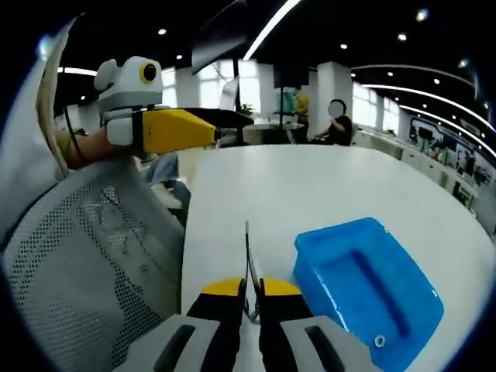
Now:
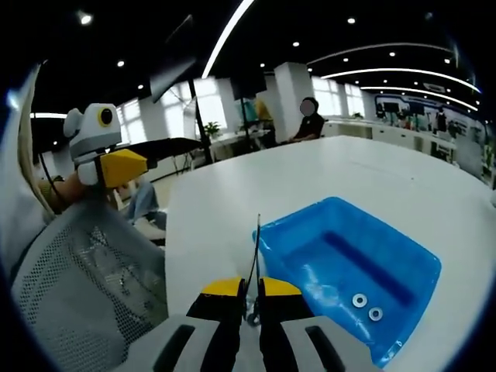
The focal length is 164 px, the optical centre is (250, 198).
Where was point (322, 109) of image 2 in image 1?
[358, 117]
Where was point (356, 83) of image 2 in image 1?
[396, 100]
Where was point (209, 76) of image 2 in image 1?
[251, 59]
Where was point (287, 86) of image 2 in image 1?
[328, 86]
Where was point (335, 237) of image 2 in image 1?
[361, 258]
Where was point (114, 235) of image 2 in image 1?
[131, 207]
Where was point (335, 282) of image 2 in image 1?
[353, 304]
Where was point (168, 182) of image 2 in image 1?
[193, 154]
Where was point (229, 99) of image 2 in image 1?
[268, 86]
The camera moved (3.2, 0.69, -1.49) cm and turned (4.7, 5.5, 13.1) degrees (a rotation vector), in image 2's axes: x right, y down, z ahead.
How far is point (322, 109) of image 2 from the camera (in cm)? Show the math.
In image 1: (358, 117)
Lens distortion: too large to triangulate
Depth: about 432.8 cm
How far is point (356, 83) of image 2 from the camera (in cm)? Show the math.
In image 1: (396, 100)
Lens distortion: too large to triangulate
Depth: about 403.4 cm
